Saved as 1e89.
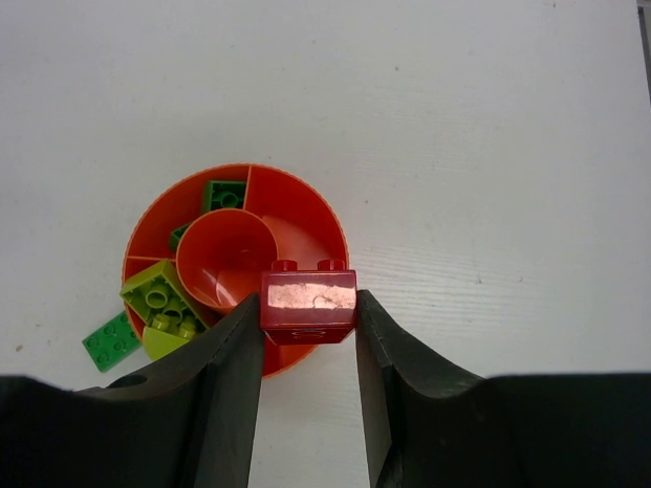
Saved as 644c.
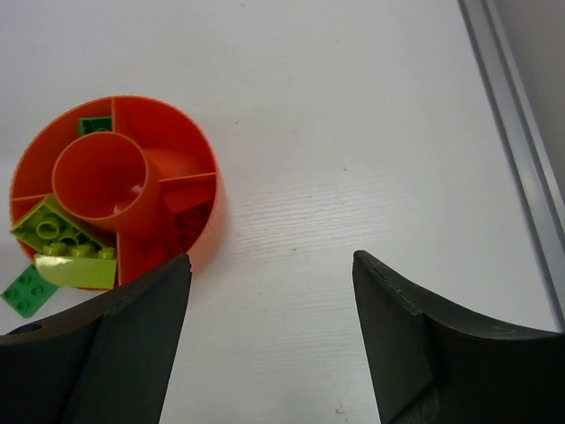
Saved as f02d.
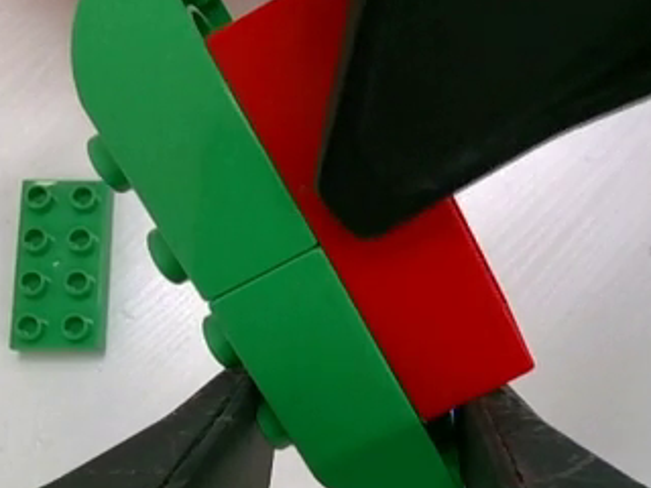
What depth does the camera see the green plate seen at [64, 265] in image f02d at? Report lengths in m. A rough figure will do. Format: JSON {"estimate_m": 0.30}
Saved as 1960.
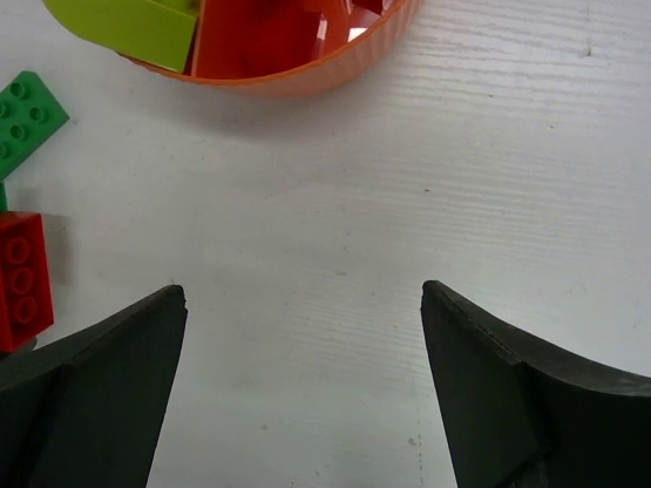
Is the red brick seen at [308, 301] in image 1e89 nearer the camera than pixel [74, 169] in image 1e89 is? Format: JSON {"estimate": true}
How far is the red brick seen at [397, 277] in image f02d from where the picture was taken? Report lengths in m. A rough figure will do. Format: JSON {"estimate_m": 0.11}
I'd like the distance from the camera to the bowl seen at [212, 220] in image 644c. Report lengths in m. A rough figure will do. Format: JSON {"estimate_m": 0.25}
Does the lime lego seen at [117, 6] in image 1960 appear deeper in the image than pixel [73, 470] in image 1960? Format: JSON {"estimate": true}
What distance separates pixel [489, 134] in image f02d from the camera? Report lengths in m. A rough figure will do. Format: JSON {"estimate_m": 0.10}
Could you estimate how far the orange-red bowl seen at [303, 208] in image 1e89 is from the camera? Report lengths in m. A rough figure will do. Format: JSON {"estimate_m": 0.31}
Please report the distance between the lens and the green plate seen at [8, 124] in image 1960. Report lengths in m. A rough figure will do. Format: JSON {"estimate_m": 0.25}
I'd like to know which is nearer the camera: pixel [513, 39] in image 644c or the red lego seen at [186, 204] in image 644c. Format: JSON {"estimate": "red lego seen at [186, 204] in image 644c"}
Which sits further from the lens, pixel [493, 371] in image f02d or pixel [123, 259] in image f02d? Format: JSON {"estimate": "pixel [123, 259] in image f02d"}
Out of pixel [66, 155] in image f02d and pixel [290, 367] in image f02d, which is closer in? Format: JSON {"estimate": "pixel [290, 367] in image f02d"}
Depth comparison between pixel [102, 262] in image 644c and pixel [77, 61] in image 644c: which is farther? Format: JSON {"estimate": "pixel [77, 61] in image 644c"}
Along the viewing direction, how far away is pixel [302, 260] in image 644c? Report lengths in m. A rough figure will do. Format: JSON {"estimate_m": 0.34}
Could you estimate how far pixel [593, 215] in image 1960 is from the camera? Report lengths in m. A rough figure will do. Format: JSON {"estimate_m": 0.23}
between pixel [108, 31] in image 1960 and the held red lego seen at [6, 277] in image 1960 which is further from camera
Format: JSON {"estimate": "held red lego seen at [6, 277] in image 1960"}
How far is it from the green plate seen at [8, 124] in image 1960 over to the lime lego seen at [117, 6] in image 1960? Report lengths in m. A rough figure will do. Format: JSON {"estimate_m": 0.16}
